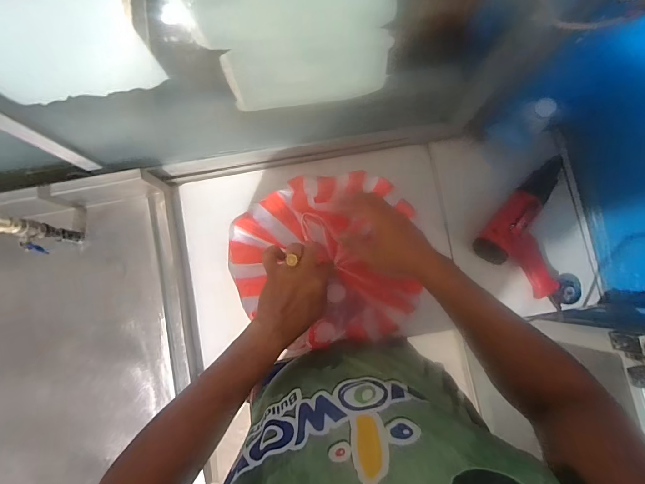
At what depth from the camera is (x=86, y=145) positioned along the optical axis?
0.609m

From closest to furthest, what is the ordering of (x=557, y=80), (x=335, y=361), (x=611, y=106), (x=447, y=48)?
1. (x=335, y=361)
2. (x=611, y=106)
3. (x=557, y=80)
4. (x=447, y=48)

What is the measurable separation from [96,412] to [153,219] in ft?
1.343

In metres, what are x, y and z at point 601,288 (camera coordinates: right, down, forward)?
(0.585, 0.098, 0.748)

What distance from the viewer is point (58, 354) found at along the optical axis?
717mm

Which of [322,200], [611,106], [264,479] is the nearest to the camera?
[264,479]

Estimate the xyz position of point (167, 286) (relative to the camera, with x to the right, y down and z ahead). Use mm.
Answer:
(-315, 91, 725)

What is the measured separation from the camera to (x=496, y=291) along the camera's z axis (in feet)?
2.426

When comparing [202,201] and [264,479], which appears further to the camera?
[202,201]

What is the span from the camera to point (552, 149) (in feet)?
2.552

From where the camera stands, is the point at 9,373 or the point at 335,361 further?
the point at 9,373

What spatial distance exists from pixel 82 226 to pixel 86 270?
0.096 m

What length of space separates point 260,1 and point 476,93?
490 millimetres

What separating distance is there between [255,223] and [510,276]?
53.3 centimetres

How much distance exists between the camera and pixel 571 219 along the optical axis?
78.4 centimetres

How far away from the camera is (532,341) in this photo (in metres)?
0.407

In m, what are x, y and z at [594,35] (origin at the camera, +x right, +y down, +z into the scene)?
(0.502, -0.381, 0.657)

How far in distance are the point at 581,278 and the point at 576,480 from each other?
0.652 m

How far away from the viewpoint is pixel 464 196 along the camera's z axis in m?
0.777

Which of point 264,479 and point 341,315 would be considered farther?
point 341,315

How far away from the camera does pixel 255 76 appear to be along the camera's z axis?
49.8 cm

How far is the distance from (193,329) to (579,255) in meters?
0.849

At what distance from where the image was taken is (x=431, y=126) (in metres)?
0.759
